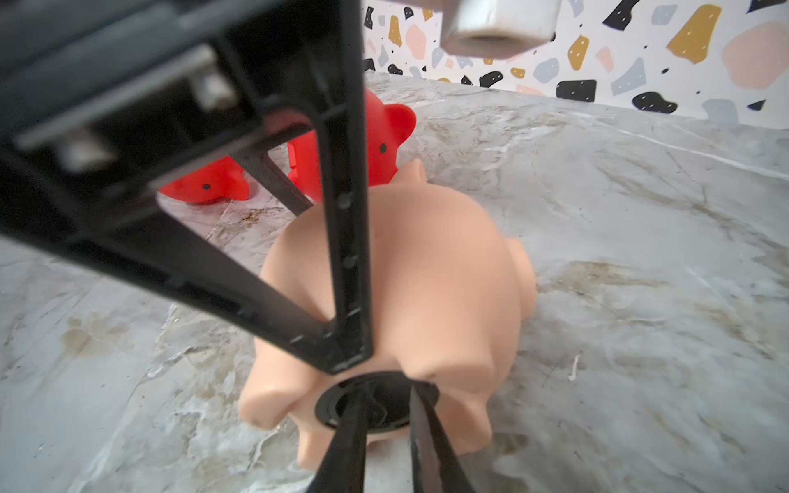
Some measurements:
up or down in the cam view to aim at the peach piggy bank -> Up.
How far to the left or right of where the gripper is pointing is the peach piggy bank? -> Right 1.9 cm.
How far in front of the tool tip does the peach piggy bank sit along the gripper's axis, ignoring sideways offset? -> 0.8 cm.
